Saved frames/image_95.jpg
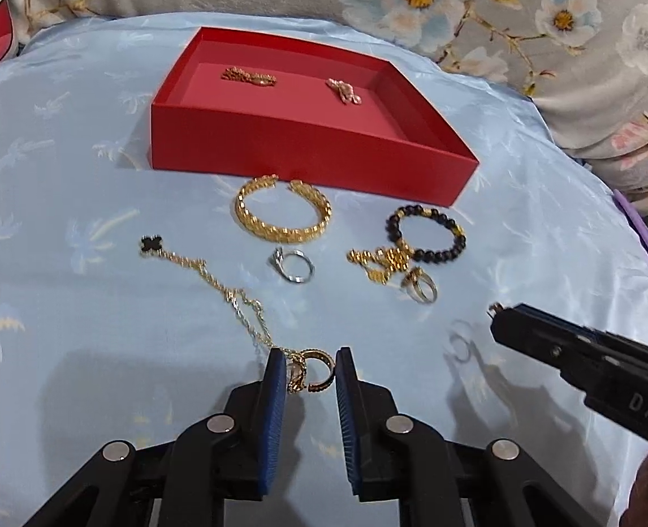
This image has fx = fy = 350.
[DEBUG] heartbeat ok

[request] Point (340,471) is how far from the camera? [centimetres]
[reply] Roughly 12.4 cm
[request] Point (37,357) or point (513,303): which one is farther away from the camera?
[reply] Point (513,303)
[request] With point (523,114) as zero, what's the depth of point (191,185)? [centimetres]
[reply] Roughly -38.9 cm
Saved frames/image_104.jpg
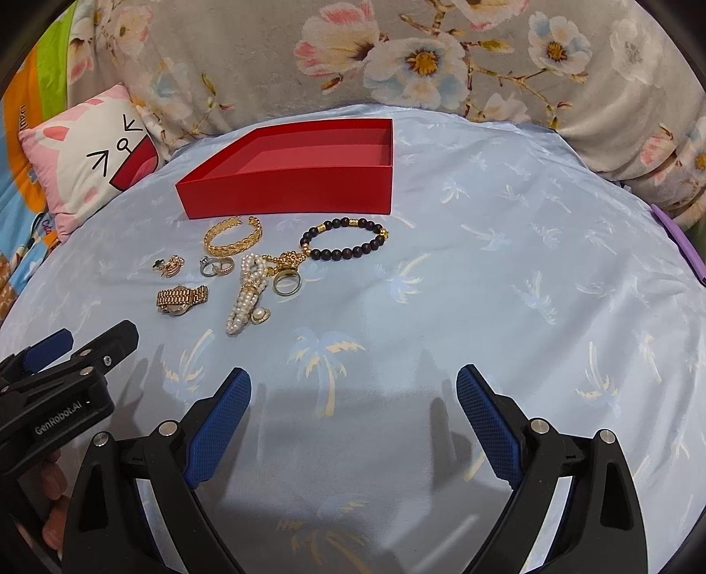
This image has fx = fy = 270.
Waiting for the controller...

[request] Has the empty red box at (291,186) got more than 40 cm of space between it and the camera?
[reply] No
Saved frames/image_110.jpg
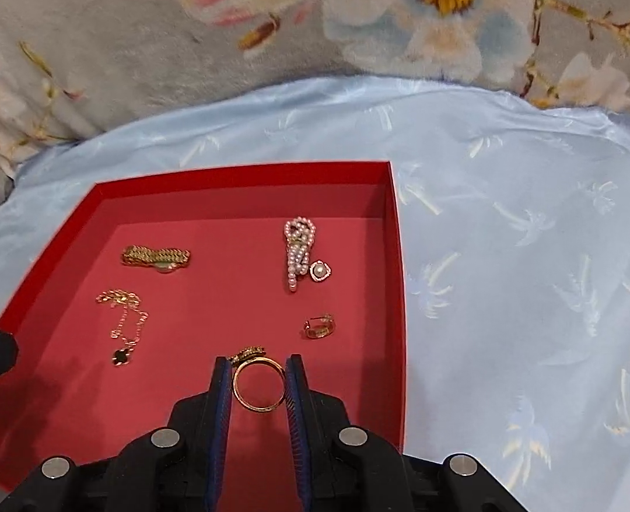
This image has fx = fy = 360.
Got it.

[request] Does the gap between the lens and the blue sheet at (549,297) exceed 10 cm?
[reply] Yes
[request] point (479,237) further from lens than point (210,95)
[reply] No
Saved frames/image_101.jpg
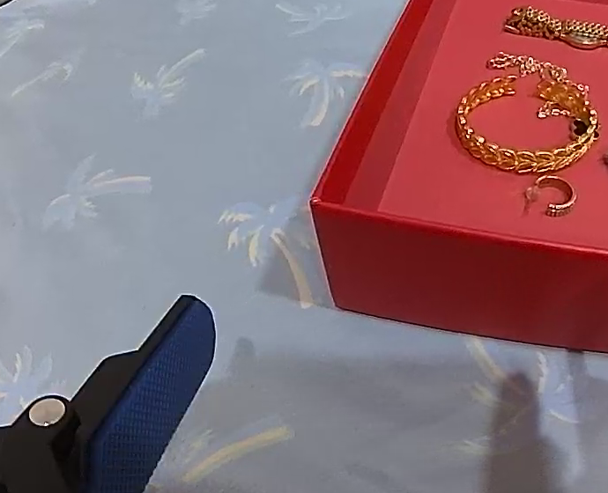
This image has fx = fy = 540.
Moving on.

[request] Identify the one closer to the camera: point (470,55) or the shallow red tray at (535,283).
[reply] The shallow red tray at (535,283)
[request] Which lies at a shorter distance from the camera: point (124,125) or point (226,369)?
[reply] Point (226,369)
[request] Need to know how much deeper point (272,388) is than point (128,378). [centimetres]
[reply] Roughly 7.1 cm
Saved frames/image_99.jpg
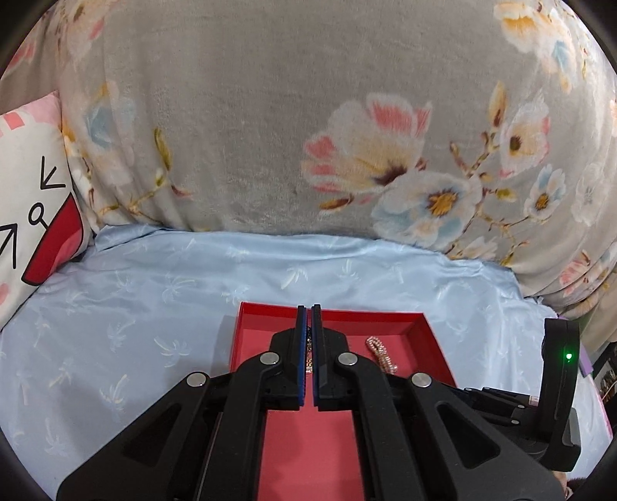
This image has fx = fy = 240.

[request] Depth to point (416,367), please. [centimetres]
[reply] Roughly 27.0 cm
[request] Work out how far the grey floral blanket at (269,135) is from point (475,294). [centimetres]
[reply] Roughly 47.3 cm
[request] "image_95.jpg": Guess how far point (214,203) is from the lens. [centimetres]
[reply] Roughly 20.4 cm
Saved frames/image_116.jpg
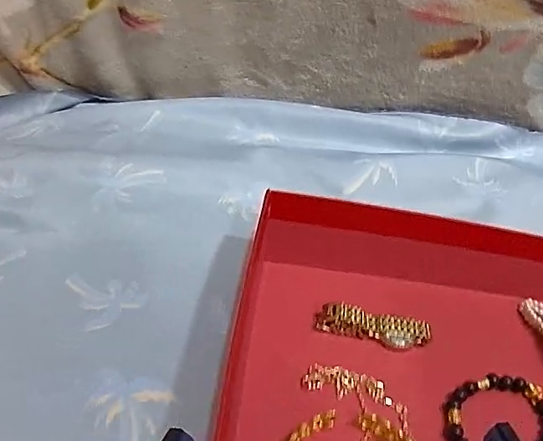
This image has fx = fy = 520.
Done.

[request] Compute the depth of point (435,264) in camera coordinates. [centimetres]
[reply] Roughly 29.2 cm
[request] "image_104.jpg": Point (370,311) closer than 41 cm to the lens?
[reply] Yes
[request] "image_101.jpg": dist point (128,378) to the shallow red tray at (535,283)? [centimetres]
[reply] Roughly 9.7 cm
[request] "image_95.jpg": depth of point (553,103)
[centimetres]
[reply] Roughly 58.5 cm
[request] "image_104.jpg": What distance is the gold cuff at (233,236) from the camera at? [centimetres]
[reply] Roughly 24.2 cm
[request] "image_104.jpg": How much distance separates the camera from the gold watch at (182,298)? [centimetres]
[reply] Roughly 17.4 cm
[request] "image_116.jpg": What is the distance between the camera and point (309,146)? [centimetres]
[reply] Roughly 39.4 cm
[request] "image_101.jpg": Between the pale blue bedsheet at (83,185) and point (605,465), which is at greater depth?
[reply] The pale blue bedsheet at (83,185)
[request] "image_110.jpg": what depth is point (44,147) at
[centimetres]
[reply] Roughly 42.8 cm
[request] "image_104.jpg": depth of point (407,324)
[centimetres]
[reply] Roughly 16.2 cm
